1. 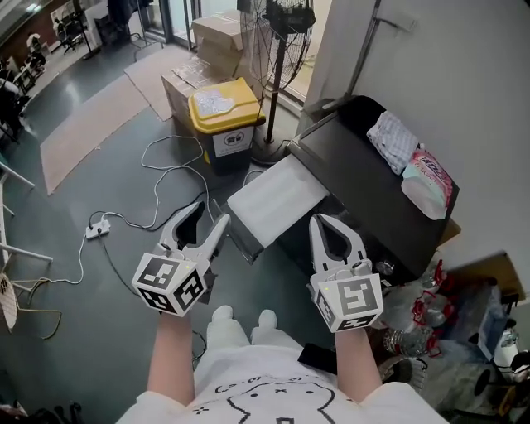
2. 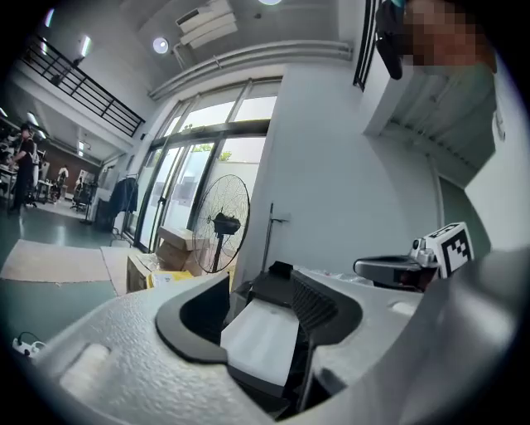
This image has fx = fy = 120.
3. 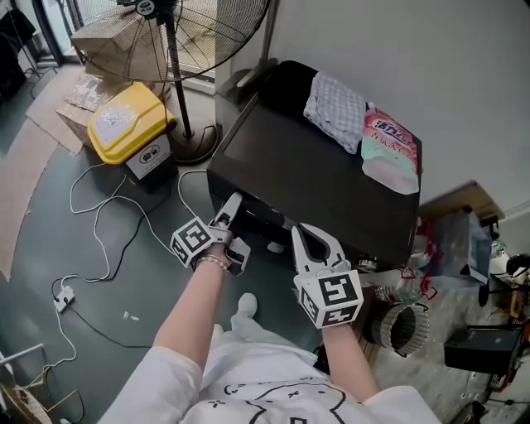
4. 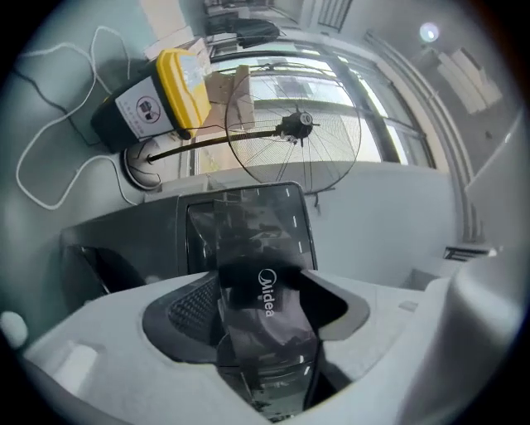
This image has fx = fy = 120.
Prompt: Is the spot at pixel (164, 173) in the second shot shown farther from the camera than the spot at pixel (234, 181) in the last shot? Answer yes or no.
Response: Yes

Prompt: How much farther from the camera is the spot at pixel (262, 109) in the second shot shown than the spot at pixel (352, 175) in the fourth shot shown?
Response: 125.1 cm

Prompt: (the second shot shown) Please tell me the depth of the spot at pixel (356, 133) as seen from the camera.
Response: ~117.4 cm

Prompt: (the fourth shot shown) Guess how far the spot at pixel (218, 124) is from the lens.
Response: ~97.4 cm

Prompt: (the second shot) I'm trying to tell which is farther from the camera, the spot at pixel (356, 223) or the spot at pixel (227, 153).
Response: The spot at pixel (227, 153)

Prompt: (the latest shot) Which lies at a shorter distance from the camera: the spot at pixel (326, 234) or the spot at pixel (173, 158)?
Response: The spot at pixel (326, 234)

